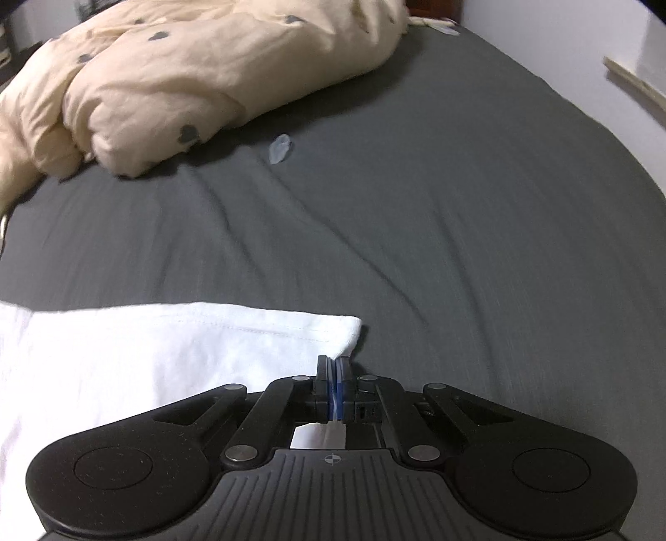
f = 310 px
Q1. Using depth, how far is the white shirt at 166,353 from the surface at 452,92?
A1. I get 50.5 cm.

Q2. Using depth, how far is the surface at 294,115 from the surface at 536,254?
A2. I get 30.6 cm.

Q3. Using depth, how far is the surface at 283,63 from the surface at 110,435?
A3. I get 34.3 cm.

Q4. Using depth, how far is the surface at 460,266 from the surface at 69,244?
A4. I get 36.9 cm.

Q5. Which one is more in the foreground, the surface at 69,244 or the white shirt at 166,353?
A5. I'd say the white shirt at 166,353.

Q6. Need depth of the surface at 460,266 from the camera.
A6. Approximately 20.7 cm.

